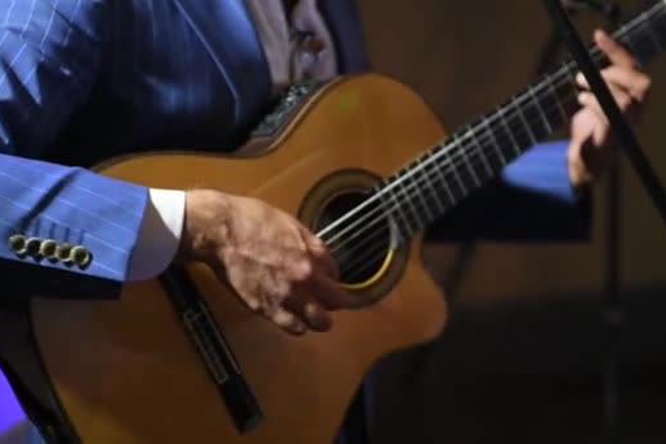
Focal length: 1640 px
the guitar sound hole near <357, 238> estimated length (meters)	0.09
the white shirt cuff near <159, 234> camera distance (meters)	1.33
